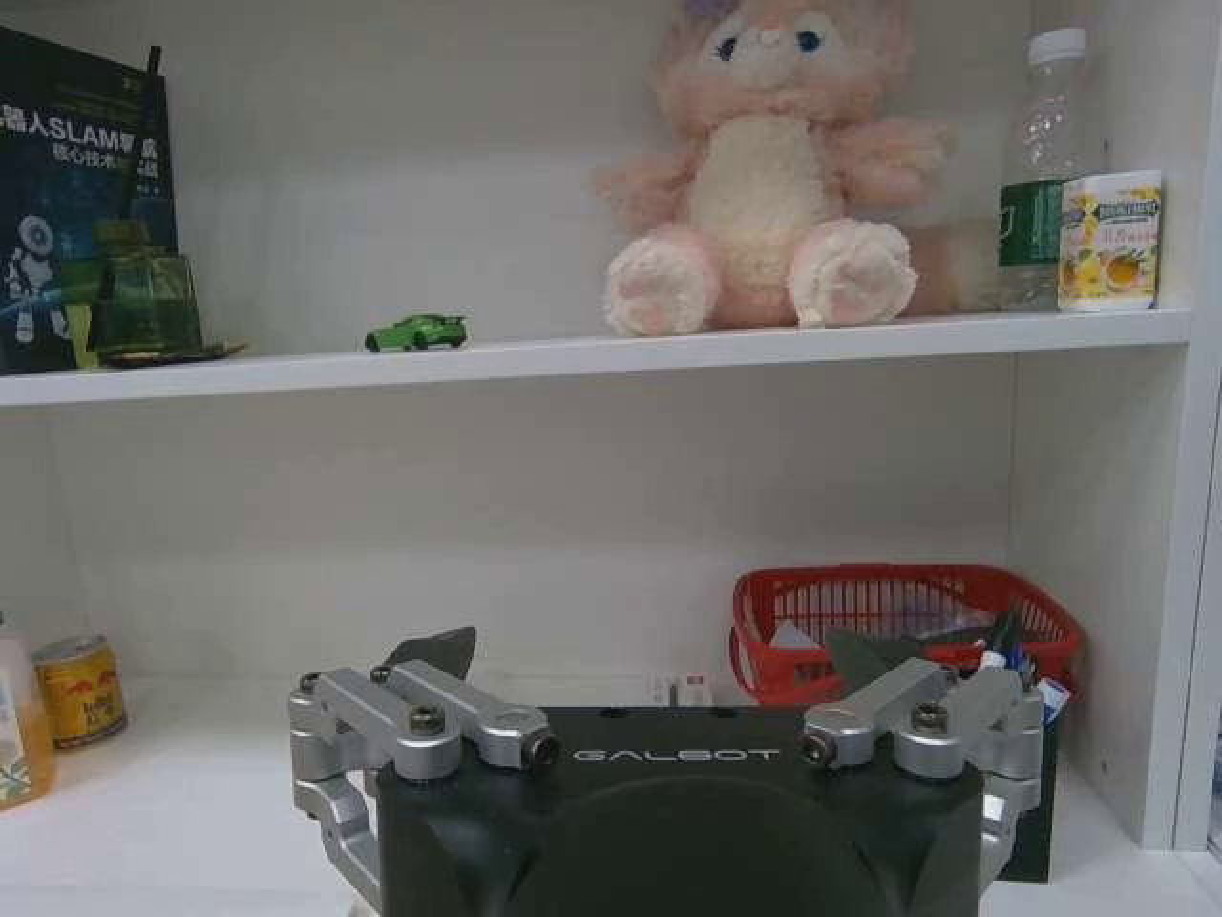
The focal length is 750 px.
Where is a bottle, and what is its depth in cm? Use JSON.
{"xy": [1045, 151], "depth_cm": 49.3}
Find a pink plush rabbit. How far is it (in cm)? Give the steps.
Location: (770, 85)
Edge pixels: (610, 168), (940, 168)
Span in pixels = 940 − 610 = 330 px
Actual span ≈ 23.6 cm
Depth = focal length × actual span / span in pixels = 750 × 23.6 / 330 = 53.6 cm
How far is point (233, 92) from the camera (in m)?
0.69
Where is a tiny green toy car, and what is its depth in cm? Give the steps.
Location: (417, 333)
Edge pixels: (368, 336), (464, 329)
Span in pixels = √((464 − 368)² + (336 − 329)²) = 96 px
Actual span ≈ 7.4 cm
Depth = focal length × actual span / span in pixels = 750 × 7.4 / 96 = 57.8 cm
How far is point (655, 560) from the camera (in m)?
0.73
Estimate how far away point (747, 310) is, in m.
0.54
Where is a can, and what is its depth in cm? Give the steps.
Location: (79, 673)
Edge pixels: (69, 639), (94, 742)
Span in pixels = √((94 − 69)² + (742 − 639)²) = 106 px
Actual span ≈ 9.9 cm
Depth = focal length × actual span / span in pixels = 750 × 9.9 / 106 = 70.0 cm
